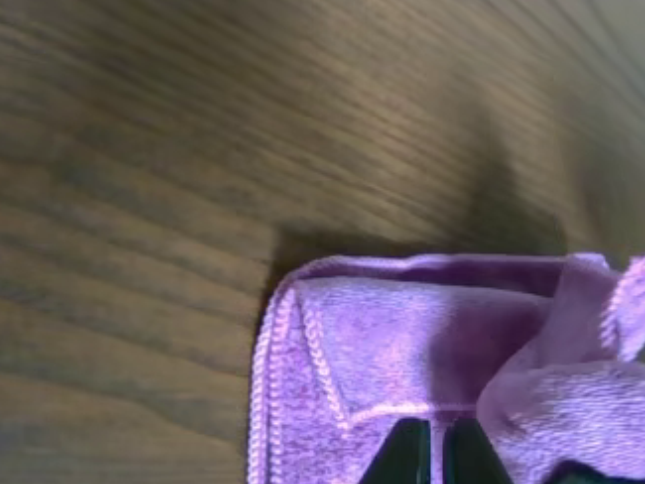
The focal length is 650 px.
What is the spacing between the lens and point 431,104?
0.819 feet

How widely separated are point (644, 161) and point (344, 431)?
236mm

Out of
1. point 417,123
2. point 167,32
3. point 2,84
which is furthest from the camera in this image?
point 417,123

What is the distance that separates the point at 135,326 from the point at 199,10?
0.309 ft

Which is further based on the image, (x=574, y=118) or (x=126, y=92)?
(x=574, y=118)

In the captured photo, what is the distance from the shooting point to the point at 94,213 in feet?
0.601

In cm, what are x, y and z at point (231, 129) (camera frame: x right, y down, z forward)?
(-2.7, -3.5, 20.4)

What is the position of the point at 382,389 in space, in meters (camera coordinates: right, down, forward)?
(0.020, 0.048, 0.211)

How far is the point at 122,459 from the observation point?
0.611ft

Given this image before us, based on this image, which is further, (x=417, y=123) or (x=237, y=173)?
(x=417, y=123)

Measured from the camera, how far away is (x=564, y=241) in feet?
0.961

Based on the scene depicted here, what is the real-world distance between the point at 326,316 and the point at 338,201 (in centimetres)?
4.1

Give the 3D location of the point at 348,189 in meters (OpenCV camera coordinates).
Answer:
(0.010, -0.018, 0.228)

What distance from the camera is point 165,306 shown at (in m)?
0.193

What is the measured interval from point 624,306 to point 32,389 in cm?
15.3

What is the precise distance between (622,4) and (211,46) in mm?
243

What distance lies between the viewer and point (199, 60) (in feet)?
0.654

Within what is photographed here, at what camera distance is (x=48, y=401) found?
0.581 feet

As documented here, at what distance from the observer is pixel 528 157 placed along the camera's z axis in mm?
281

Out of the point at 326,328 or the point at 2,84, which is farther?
the point at 326,328

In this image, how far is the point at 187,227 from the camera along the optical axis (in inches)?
7.74

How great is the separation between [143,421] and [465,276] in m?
0.123

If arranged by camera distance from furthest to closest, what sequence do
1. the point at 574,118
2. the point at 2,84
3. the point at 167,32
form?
1. the point at 574,118
2. the point at 167,32
3. the point at 2,84
